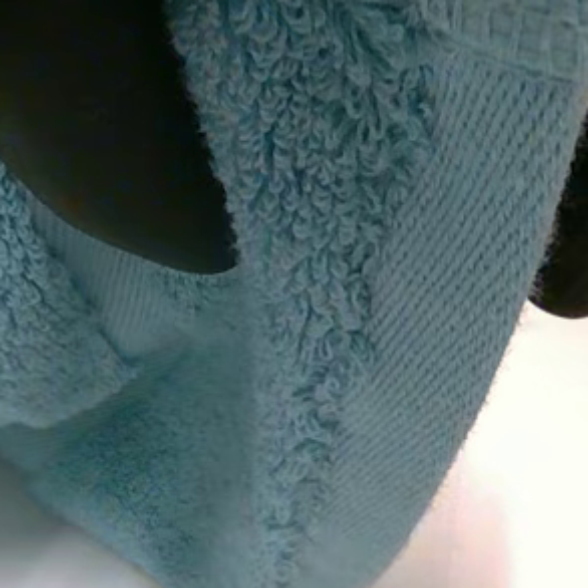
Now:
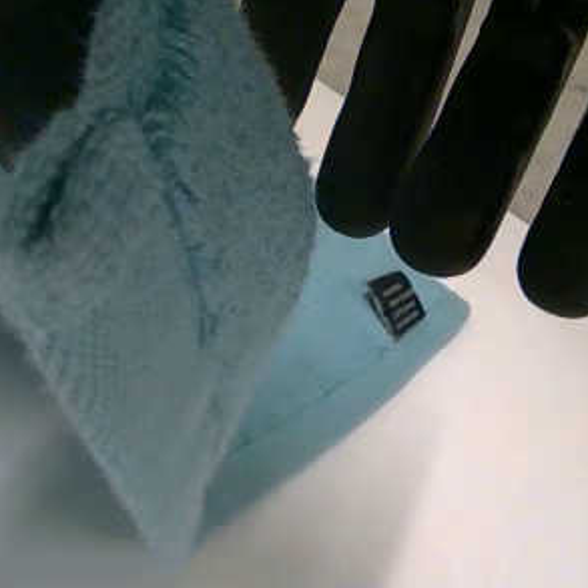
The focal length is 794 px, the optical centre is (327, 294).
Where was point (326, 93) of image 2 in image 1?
hidden
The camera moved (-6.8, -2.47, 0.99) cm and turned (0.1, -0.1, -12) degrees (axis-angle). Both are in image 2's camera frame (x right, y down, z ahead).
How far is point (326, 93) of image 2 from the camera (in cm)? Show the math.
In image 1: hidden, so can't triangulate
Depth ≈ 64.5 cm
